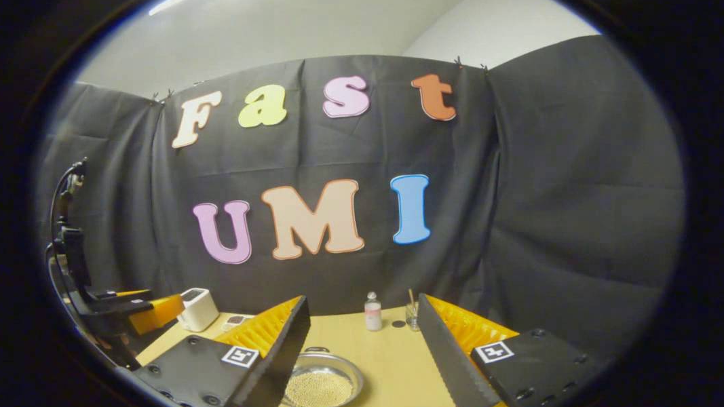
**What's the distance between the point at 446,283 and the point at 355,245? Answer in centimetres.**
Around 48.9 centimetres.

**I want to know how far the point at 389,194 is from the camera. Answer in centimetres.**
Roughly 86.1 centimetres from the viewpoint.

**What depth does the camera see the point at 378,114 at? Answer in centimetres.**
Maybe 84.7 centimetres.

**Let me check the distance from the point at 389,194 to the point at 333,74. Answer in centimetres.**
Roughly 67.8 centimetres in a straight line.

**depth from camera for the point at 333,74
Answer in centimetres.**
84.0 centimetres.

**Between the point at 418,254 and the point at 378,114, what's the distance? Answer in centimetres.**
Somewhere around 69.6 centimetres.

